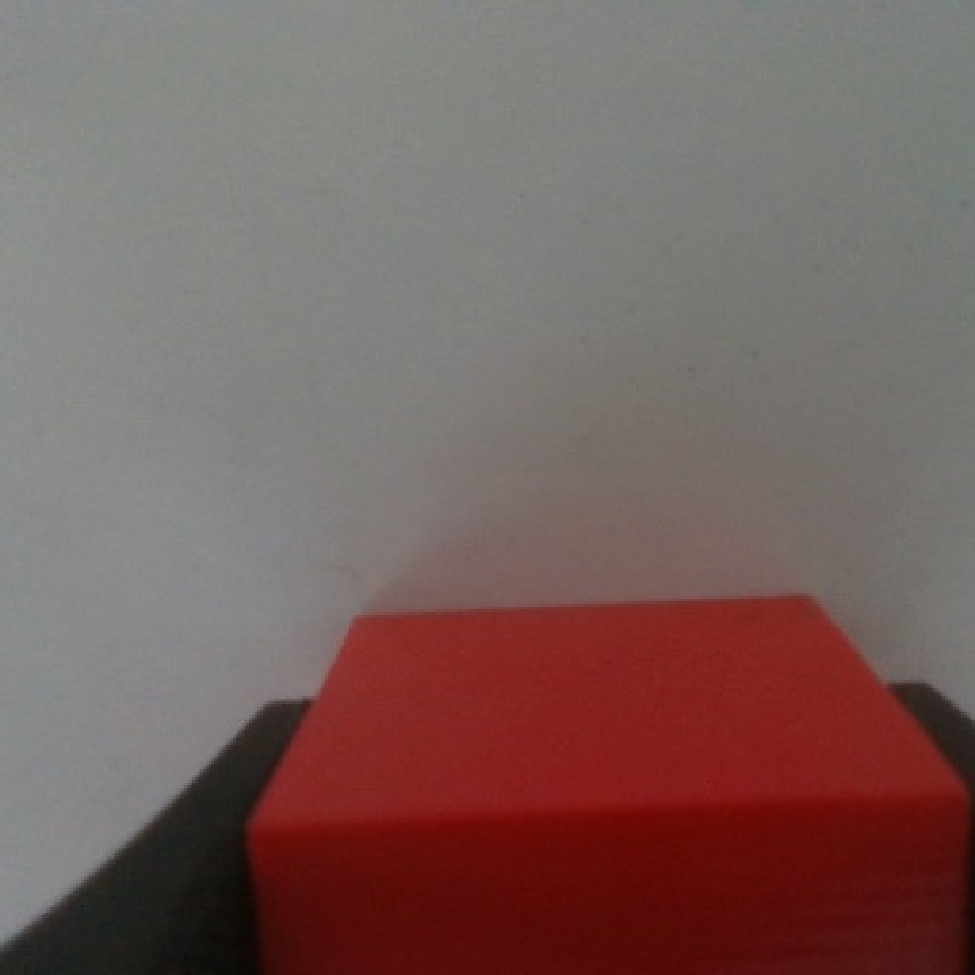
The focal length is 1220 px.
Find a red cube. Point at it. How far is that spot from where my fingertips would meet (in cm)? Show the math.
Where the fingertips would meet: pixel (623, 788), depth ≈ 11.9 cm
Red cube: pixel (635, 789), depth ≈ 9.2 cm
Ahead = object depth - fingertip depth = 9.2 - 11.9 = -2.7 cm
Right of the fingertips ≈ 0.0 cm
Down from the fingertips ≈ -0.6 cm
Distance = sqrt(ahead^2 + right^2 + down^2) = sqrt((-2.7)^2 + 0.0^2 + (-0.6)^2) = 2.8 cm
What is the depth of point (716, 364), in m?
0.131
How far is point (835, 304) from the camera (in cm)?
13.1
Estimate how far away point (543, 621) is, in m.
0.133
